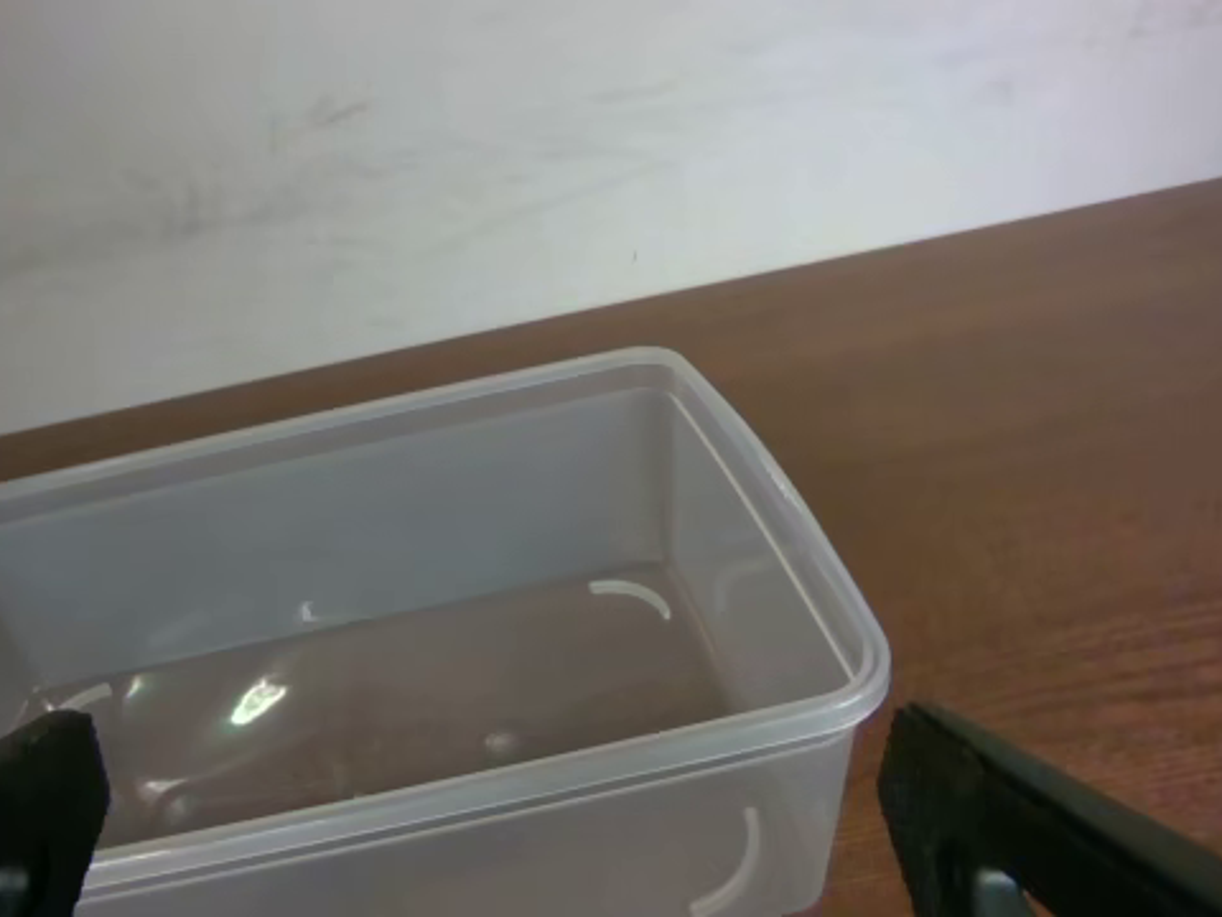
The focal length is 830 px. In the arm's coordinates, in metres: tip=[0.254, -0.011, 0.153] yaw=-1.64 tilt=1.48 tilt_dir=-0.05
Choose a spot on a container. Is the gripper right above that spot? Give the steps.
Container: pixel (818, 612)
Going straight down, the gripper lands: below the image
Gap right in the image ≈ 0.068 m
Gap up in the image ≈ 0.090 m
Image right, in the arm's axes = (cos(yaw), sin(yaw)) = (cos(-1.64), sin(-1.64)) = (-0.069, -0.998)
Image up, in the arm's axes = (-sin(yaw), cos(yaw)) = (0.998, -0.069)
Move = gap right * image right + gap up * image up = 0.068 * (-0.069, -0.998) + 0.090 * (0.998, -0.069) = (0.085, -0.074) m
Target = tip + move = (0.254, -0.011) + (0.085, -0.074) = (0.339, -0.085) m
Distance to move = sqrt(0.085^2 + (-0.074)^2) = 0.113 m
Lined up (within 0.02 m)? 0.113 >= 0.02, so no
